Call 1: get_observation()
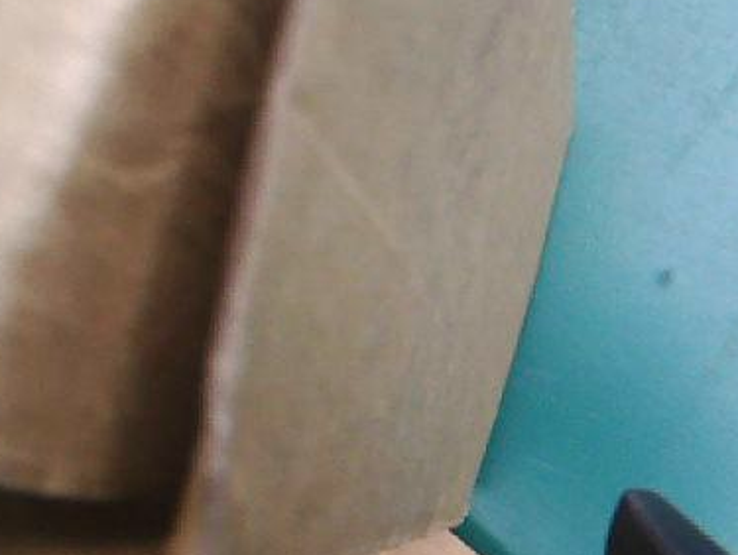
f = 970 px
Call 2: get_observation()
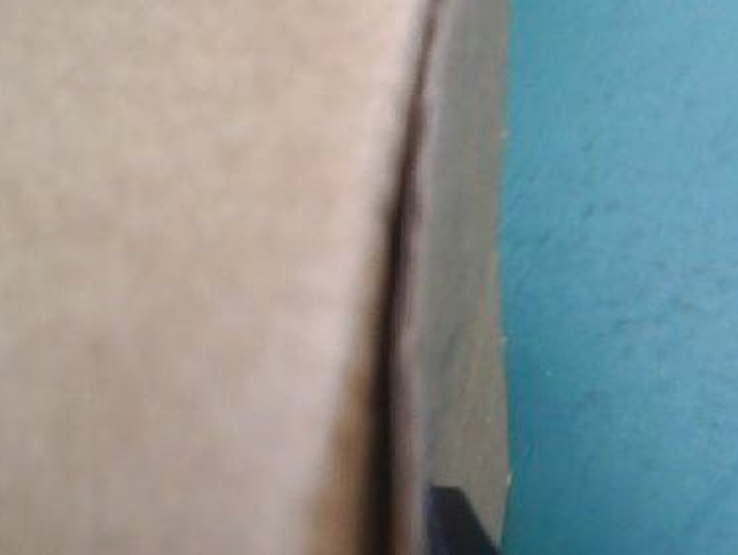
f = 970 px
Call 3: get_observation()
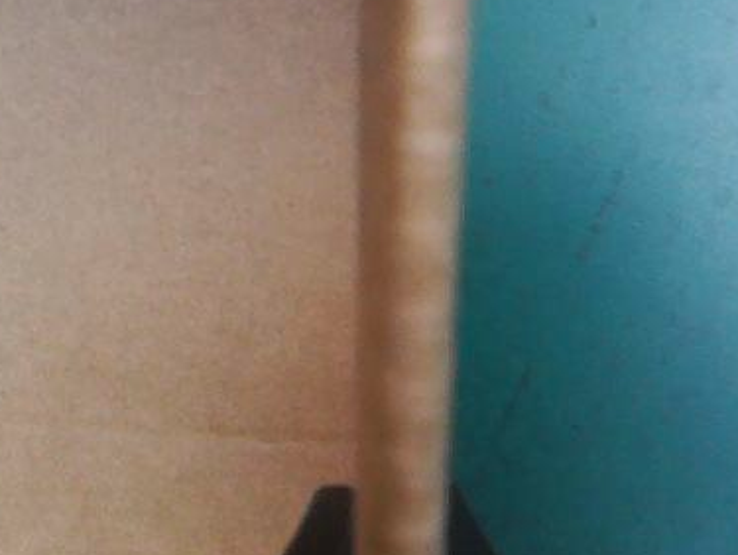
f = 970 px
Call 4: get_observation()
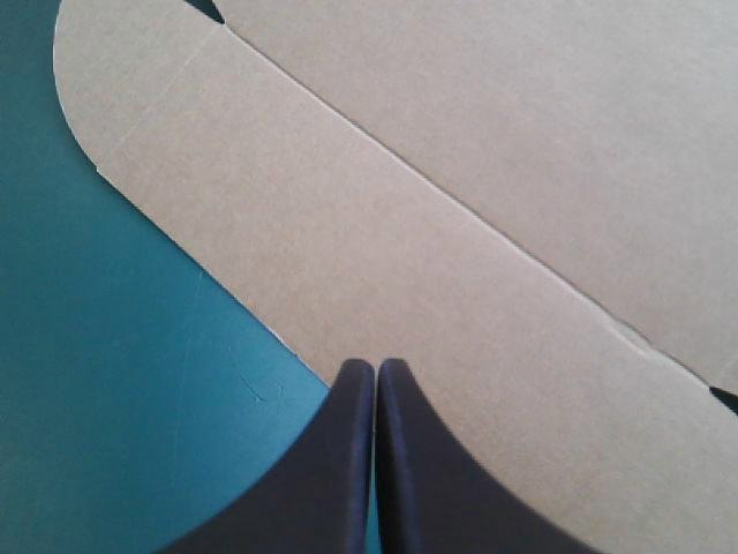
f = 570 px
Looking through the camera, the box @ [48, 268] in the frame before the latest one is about 171mm away.
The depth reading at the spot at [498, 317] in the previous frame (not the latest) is 252mm.
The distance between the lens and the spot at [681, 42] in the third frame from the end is 251mm.
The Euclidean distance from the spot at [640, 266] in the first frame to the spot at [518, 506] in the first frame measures 66mm.
